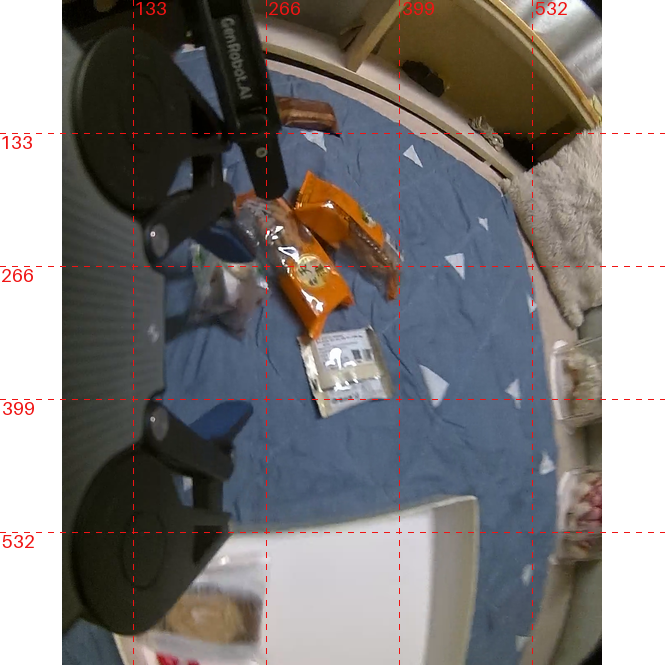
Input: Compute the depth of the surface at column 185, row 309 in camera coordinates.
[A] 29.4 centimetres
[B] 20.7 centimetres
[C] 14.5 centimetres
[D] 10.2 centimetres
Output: [B] 20.7 centimetres
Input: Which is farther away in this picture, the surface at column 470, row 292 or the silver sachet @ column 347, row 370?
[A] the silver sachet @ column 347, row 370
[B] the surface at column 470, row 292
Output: [B] the surface at column 470, row 292
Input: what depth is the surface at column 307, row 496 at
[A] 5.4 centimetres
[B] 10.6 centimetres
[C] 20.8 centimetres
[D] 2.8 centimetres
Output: [C] 20.8 centimetres
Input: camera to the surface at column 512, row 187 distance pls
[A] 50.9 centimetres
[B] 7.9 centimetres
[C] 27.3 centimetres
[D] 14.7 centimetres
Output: [A] 50.9 centimetres
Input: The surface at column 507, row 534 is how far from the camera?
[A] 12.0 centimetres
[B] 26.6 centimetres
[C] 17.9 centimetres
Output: [B] 26.6 centimetres
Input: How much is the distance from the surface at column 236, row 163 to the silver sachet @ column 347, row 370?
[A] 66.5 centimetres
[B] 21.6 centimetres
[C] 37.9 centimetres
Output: [B] 21.6 centimetres
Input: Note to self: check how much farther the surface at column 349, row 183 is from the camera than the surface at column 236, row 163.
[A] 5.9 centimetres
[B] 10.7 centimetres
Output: [A] 5.9 centimetres
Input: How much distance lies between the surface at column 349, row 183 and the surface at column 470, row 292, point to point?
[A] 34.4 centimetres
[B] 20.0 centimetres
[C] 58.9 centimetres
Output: [B] 20.0 centimetres
